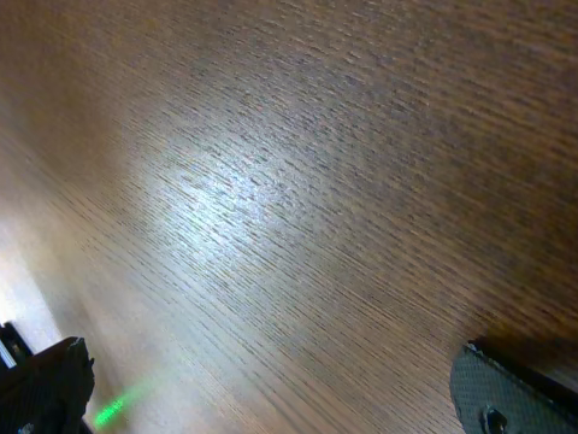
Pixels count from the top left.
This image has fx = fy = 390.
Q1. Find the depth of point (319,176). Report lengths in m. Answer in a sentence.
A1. The camera is separated from point (319,176) by 0.110 meters.

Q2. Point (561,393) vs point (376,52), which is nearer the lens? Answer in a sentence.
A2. Between point (561,393) and point (376,52), the one that comes first in depth is point (561,393).

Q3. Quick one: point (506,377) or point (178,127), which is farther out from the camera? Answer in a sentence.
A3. Comparing how far point (178,127) and point (506,377) are from the camera, the farther is point (178,127).

